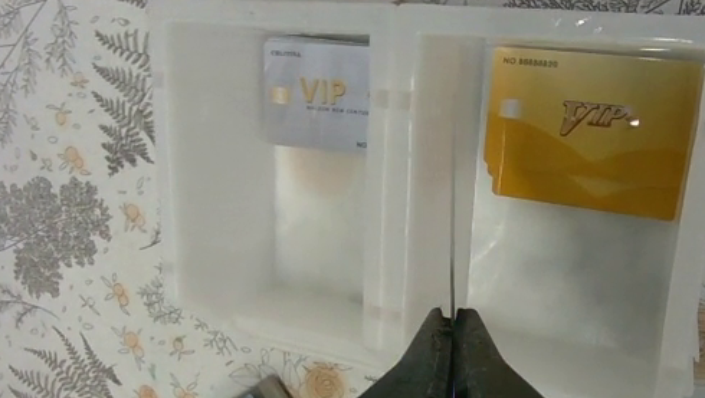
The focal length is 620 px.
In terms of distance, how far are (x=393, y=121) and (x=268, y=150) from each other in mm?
133

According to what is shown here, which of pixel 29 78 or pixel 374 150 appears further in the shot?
pixel 29 78

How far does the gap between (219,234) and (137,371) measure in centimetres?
18.6

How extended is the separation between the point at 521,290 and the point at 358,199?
4.00 inches

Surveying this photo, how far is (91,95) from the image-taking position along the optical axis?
43.3cm

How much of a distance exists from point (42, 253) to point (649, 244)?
418 millimetres

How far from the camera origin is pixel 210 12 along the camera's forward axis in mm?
278

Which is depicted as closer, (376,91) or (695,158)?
(695,158)

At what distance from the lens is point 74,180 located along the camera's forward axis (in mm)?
456

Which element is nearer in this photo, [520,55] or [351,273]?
[520,55]

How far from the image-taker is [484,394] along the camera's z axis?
86 mm

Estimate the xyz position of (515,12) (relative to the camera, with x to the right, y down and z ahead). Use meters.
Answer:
(0.056, -0.064, 0.212)

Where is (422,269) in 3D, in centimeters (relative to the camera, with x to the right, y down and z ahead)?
(3.0, 3.0, 26.0)

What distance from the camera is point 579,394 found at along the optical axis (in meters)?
0.265

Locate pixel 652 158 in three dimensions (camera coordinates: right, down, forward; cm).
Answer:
(12.9, -1.8, 25.4)

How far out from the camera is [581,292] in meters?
0.292

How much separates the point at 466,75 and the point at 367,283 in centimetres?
10.5

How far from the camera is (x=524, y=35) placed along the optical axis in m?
0.212

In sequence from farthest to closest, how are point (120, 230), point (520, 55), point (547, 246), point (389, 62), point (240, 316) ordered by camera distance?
point (120, 230)
point (240, 316)
point (547, 246)
point (520, 55)
point (389, 62)

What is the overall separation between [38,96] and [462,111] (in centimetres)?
31.0

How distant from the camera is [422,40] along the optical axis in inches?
9.14

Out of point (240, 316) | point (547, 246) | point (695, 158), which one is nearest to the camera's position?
point (695, 158)

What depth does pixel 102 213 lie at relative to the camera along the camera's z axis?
448 millimetres
